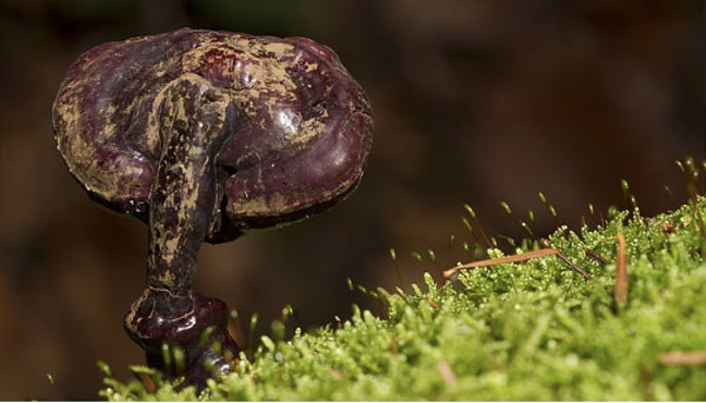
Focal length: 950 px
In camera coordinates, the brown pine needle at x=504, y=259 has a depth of 16.1 centimetres.
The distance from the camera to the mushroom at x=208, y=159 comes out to 15.8 centimetres.
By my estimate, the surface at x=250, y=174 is 16.2 centimetres from the camera.
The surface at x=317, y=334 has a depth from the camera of 16.0 centimetres.
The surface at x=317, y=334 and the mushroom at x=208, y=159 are 3.4 centimetres apart.
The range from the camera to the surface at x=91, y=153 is 16.5 centimetres.
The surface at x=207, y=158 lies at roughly 15.8 centimetres from the camera.
